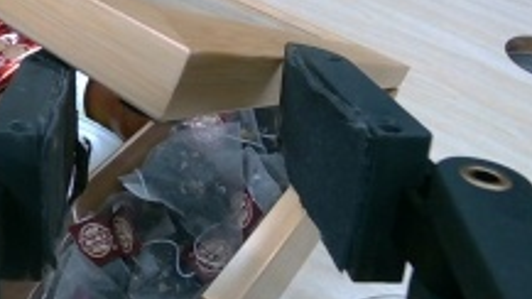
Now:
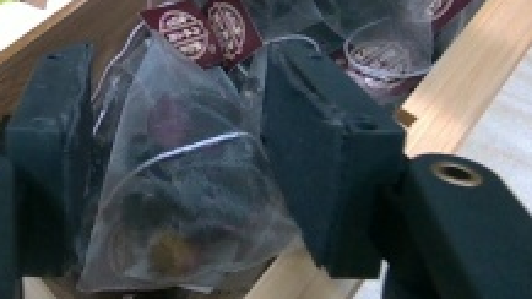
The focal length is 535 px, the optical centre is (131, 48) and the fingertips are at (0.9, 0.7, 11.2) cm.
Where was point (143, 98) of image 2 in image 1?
[67, 288]
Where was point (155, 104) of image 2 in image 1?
[73, 292]
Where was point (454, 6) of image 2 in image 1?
[251, 221]
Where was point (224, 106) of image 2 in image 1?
[112, 294]
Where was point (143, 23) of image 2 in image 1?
[69, 234]
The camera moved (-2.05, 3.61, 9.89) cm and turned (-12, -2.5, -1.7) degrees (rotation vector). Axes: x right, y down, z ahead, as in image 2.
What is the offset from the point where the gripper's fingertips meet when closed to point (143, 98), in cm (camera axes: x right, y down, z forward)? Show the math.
In image 1: (67, 288)
Lens distortion: small
With the camera's turn undone = (67, 288) rotated by (12, 2.5, 1.7) degrees = (89, 161)
Disparity in y = 161 − 98 = 63 px
Pixels from centre = 161 − 48 = 113 px
Depth = (focal length × move down − pixels from centre × move ahead) ÷ disparity = (535 × 3.61 − 113 × 9.89) ÷ 63 = (1931.35 − 1117.57) ÷ 63 = 813.78 ÷ 63 = 12.9 cm
Right of the camera = (x − centre x) × depth ÷ focal length = (143 − 131) × 12.9 ÷ 535 = 0.3 cm
Down from the camera = (y − centre y) × depth ÷ focal length = (98 − 48) × 12.9 ÷ 535 = 1.2 cm
Offset = (right, down, depth) − fingertips = (0.3, 1.2, 12.9) − (0.9, 0.7, 11.2) = (-0.6, 0.5, 1.7) cm
Between the fingers? maybe
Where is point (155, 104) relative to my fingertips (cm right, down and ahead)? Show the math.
In image 1: (73, 292)
Lens distortion: small
With the camera's turn undone = (73, 292) rotated by (12, 2.5, 1.7) degrees = (95, 165)
Disparity in y = 165 − 104 = 61 px
Pixels from centre = 165 − 48 = 117 px
Depth = (focal length × move down − pixels from centre × move ahead) ÷ disparity = (535 × 3.61 − 117 × 9.89) ÷ 61 = (1931.35 − 1157.13) ÷ 61 = 774.22 ÷ 61 = 12.7 cm
Right of the camera = (x − centre x) × depth ÷ focal length = (155 − 131) × 12.7 ÷ 535 = 0.6 cm
Down from the camera = (y − centre y) × depth ÷ focal length = (104 − 48) × 12.7 ÷ 535 = 1.3 cm
Offset = (right, down, depth) − fingertips = (0.6, 1.3, 12.7) − (0.9, 0.7, 11.2) = (-0.3, 0.6, 1.5) cm
Between the fingers? maybe
